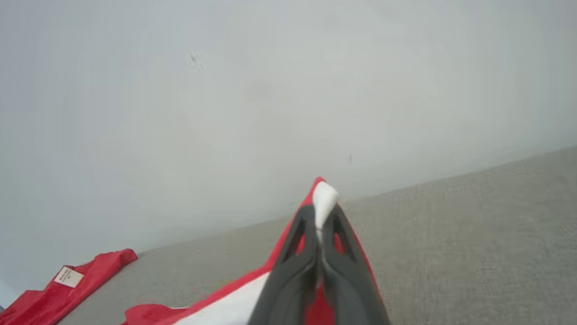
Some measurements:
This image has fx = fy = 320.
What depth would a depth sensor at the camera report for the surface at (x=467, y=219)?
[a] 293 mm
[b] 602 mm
a
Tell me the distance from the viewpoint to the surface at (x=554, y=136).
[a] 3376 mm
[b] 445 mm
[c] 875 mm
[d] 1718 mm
b
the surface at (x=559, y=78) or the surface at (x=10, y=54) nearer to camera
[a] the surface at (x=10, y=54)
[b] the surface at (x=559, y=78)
b
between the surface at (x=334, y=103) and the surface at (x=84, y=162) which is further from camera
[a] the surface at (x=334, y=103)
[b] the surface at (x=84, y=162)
b
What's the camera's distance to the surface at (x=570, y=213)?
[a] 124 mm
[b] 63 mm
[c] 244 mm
c
